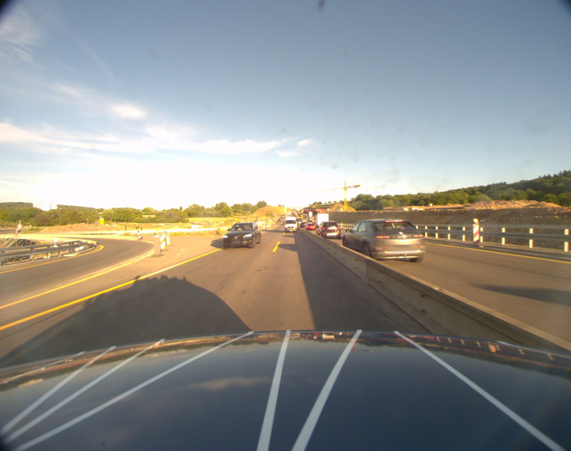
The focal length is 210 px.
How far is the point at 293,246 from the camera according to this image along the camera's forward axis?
1506cm

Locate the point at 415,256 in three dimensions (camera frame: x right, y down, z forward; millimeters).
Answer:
(3525, 840, 5601)

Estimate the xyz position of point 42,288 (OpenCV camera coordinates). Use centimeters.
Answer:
(-744, 192, 657)

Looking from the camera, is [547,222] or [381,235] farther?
[547,222]

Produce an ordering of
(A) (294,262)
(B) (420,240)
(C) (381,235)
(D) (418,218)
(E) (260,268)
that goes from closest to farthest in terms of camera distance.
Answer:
1. (B) (420,240)
2. (C) (381,235)
3. (E) (260,268)
4. (A) (294,262)
5. (D) (418,218)

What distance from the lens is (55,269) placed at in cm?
970

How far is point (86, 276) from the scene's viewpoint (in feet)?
26.0

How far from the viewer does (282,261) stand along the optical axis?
9.21 meters

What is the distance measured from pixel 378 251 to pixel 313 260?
3.39m

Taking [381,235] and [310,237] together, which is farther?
[310,237]

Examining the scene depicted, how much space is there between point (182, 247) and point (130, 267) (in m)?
8.26

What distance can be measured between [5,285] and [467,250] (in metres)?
19.2

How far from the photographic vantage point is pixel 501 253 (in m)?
9.37

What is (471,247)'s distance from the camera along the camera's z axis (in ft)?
36.2

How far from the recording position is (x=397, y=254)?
573 centimetres

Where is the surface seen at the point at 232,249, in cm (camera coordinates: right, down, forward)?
(-371, 165, 1471)

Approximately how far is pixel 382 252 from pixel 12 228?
411 ft

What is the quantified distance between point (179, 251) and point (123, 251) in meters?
5.53

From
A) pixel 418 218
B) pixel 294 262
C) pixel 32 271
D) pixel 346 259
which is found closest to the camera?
pixel 346 259

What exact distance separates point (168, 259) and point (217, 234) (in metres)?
36.4

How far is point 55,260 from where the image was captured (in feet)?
41.4

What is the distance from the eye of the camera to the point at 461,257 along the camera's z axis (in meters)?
8.58

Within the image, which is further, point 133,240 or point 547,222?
point 133,240
